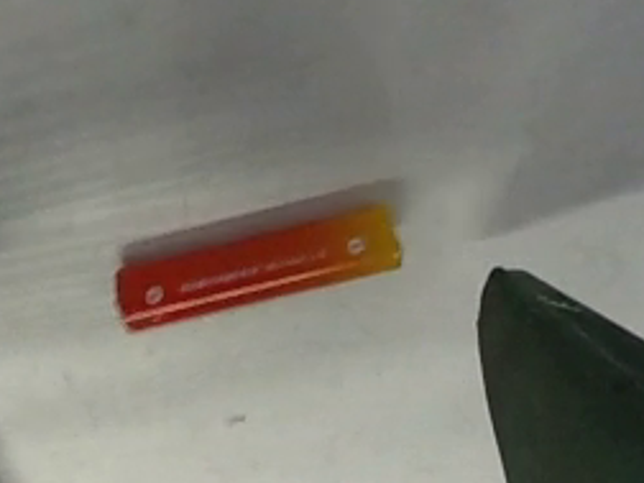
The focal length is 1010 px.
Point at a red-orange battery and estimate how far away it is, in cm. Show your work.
Location: (353, 246)
Edges: (117, 301), (396, 235)
Size in the image = √((396 - 117)² + (301 - 235)²) = 287 px
Real size ≈ 4.2 cm
Depth = focal length · real size / size in the image = 1010 · 4.2 / 287 = 14.8 cm
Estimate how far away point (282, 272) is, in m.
0.148
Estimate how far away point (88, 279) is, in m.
0.157
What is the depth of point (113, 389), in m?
0.175
